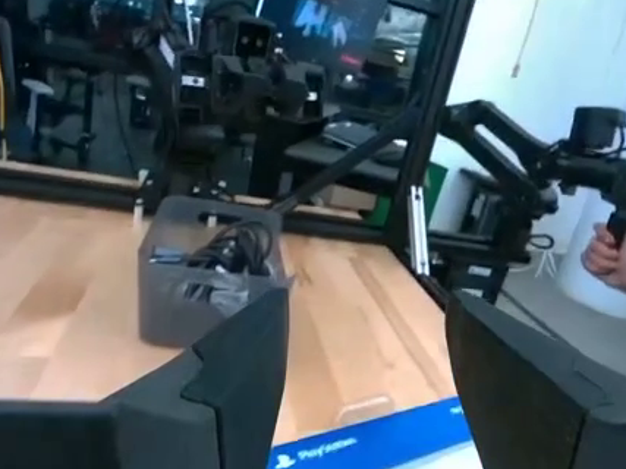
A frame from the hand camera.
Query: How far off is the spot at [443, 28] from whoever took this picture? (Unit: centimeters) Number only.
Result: 72.1
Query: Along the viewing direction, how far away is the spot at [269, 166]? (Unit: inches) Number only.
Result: 47.6
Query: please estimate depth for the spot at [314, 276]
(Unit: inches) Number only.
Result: 25.9
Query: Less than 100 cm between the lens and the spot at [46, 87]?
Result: No.
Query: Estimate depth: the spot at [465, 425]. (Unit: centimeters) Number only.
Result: 31.8
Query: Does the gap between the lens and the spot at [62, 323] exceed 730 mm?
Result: No.
